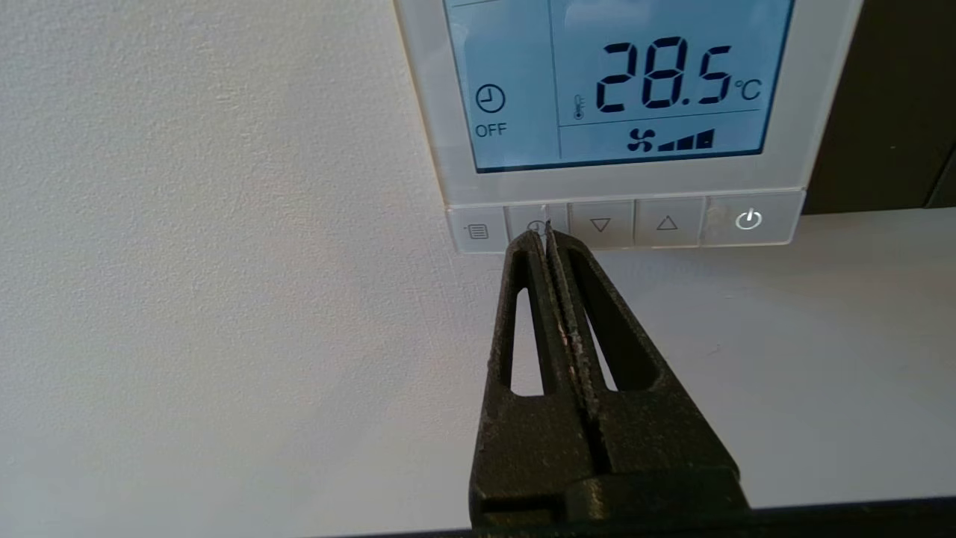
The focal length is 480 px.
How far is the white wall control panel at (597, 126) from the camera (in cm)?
10.3
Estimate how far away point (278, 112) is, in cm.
13.5
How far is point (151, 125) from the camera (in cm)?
14.0
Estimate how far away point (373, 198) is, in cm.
14.8
